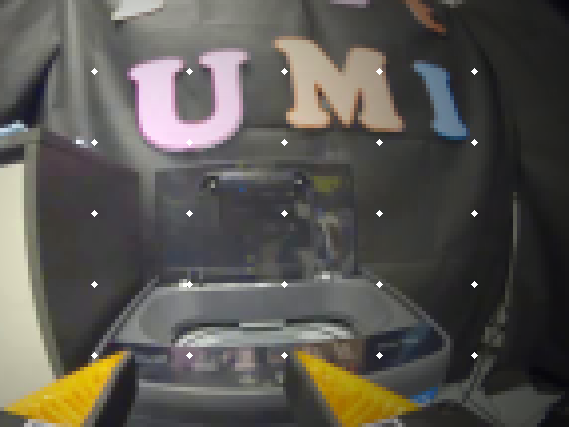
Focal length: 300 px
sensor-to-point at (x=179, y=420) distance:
18.3 cm
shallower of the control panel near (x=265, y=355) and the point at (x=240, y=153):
the control panel near (x=265, y=355)
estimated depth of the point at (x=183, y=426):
18.3 cm
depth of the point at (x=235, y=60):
68.6 cm
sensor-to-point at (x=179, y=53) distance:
67.4 cm
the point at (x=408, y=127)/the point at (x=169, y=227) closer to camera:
the point at (x=169, y=227)
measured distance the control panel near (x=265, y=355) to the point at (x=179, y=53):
81.2 cm
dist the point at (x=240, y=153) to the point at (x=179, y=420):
63.0 cm
